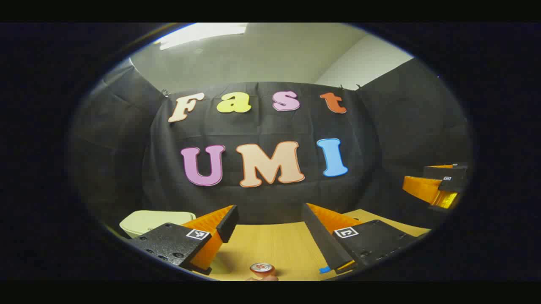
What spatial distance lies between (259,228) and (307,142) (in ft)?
2.076

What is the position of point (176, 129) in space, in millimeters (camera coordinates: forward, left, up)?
(755, 660, 195)

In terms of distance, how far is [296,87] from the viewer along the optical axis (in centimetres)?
87.6

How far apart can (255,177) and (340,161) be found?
504 mm

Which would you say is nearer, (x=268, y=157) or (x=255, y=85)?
(x=268, y=157)

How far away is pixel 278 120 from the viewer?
2.601ft

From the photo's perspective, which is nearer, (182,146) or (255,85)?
(182,146)

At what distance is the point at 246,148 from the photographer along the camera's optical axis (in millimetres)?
728

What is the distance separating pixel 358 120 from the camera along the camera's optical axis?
0.761 meters

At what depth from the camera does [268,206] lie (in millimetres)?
703

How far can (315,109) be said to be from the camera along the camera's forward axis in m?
0.793

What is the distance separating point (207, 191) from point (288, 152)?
0.544 metres

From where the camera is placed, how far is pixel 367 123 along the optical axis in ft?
2.471

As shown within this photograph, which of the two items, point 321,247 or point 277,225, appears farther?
point 277,225

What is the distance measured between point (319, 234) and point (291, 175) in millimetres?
629

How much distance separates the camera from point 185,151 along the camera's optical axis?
0.718 metres

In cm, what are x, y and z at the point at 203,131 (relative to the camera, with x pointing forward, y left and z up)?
(75.9, 42.6, 15.8)
